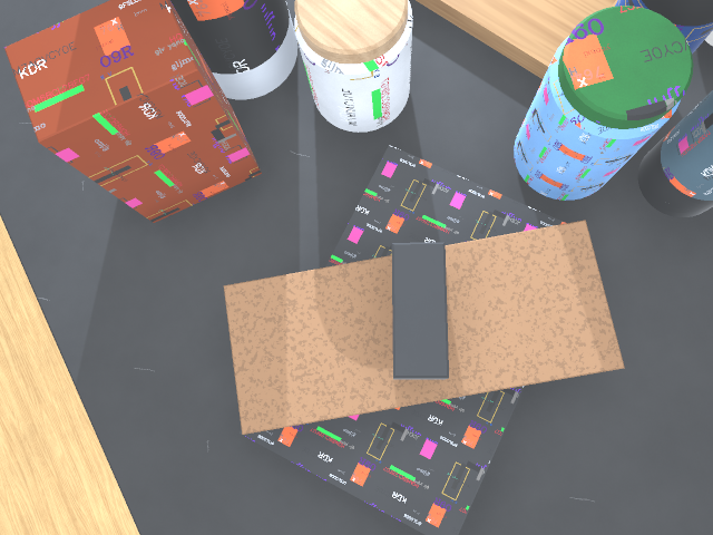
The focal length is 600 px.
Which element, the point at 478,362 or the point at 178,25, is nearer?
the point at 178,25

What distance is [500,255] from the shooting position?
1.273ft

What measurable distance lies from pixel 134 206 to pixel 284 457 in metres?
0.207

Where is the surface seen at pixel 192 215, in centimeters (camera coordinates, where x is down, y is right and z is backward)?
(-4.1, -12.9, -46.9)

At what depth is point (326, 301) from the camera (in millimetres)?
390

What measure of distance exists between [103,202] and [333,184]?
0.605 ft

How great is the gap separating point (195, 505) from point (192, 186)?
0.749ft

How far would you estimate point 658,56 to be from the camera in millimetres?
326

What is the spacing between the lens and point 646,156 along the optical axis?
1.457 ft

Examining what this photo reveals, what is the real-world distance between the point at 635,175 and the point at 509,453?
0.743 feet

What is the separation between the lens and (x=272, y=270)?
0.456 m

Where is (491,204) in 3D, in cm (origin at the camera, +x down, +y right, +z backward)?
(-4.6, 9.9, -43.7)

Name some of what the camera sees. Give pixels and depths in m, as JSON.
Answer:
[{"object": "jar", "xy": [602, 100], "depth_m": 0.323}, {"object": "box", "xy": [133, 106], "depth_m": 0.325}, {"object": "block", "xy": [419, 311], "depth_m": 0.347}]

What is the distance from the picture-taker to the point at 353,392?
0.376 meters

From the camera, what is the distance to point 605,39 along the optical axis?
33.0 centimetres

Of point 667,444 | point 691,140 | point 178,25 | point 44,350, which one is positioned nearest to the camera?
point 178,25

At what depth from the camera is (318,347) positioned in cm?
38.4

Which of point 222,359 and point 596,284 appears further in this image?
point 222,359
